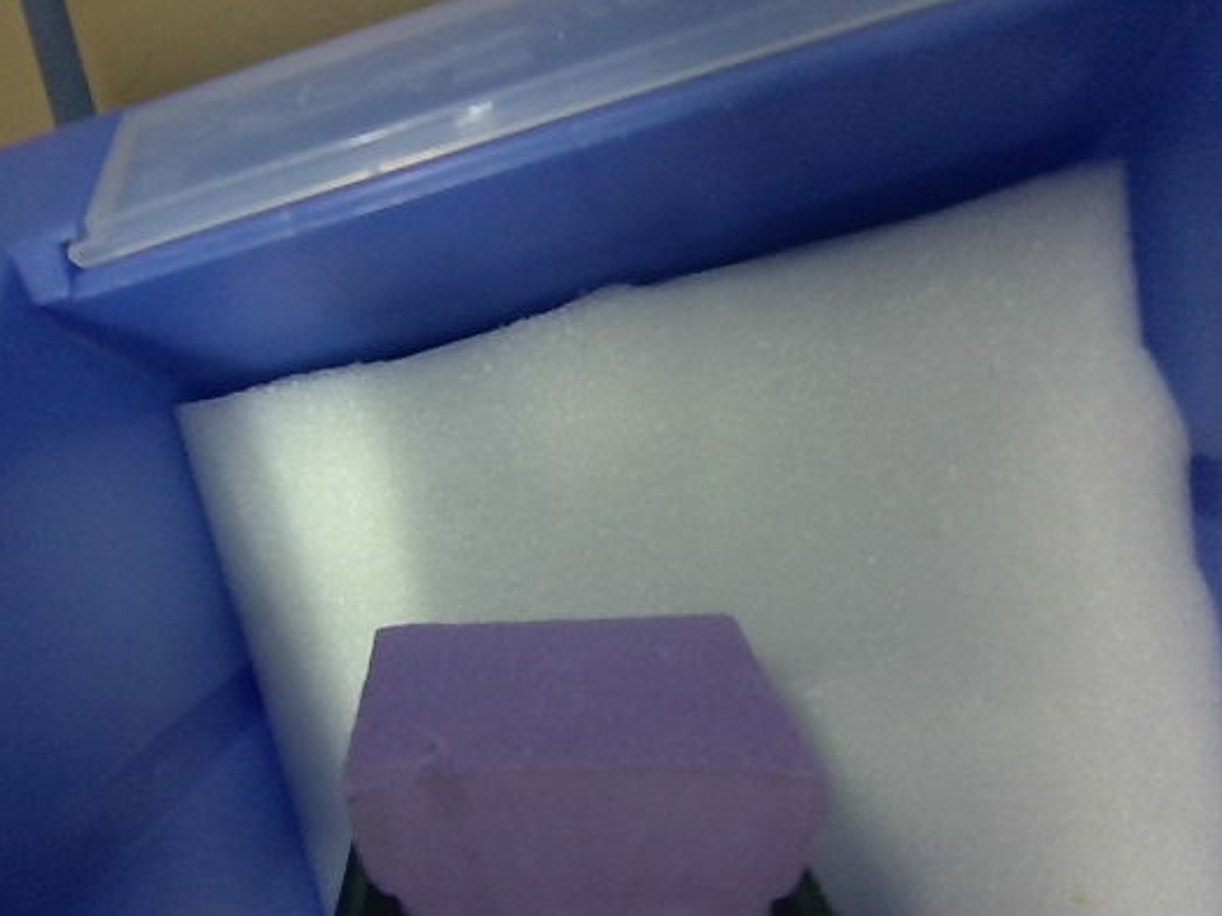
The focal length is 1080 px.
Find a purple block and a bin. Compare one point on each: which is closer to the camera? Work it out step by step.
Purple block: at (578, 805), depth ≈ 12.7 cm
Bin: at (12, 704), depth ≈ 14.8 cm
Comparison: 12.7 < 14.8
Answer: purple block
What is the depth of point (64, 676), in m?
0.160
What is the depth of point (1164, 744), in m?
0.191
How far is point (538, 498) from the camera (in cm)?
20.2
